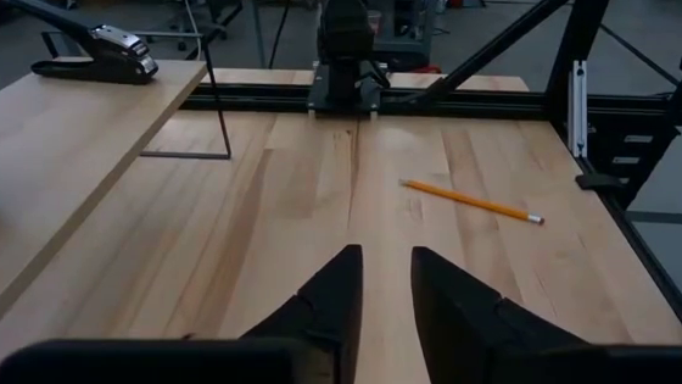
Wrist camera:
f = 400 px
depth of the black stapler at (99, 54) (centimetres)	44.7
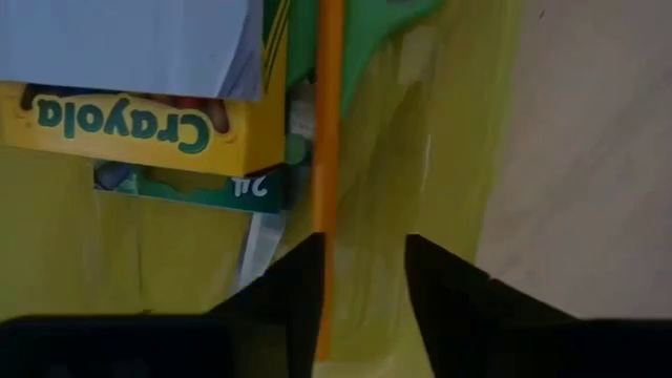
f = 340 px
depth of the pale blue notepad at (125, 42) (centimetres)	8.2
